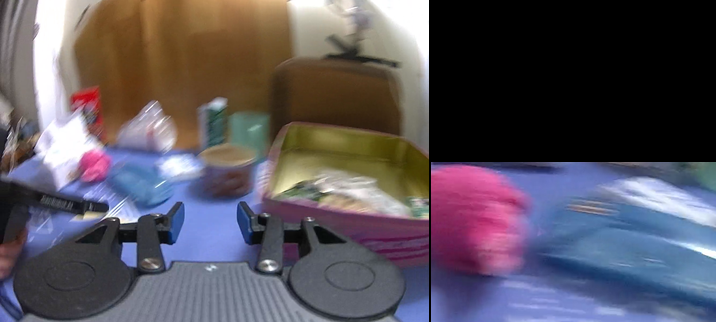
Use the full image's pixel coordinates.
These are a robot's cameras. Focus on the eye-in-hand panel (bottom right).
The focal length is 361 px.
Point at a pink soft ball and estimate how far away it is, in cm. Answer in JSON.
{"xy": [466, 217], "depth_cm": 17.0}
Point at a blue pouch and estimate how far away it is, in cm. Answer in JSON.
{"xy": [650, 254], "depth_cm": 19.8}
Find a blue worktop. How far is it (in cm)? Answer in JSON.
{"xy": [447, 320], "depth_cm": 17.0}
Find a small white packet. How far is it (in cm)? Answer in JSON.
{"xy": [663, 197], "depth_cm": 28.7}
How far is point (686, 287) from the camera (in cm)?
19.1
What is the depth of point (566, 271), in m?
0.214
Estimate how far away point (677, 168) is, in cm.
35.0
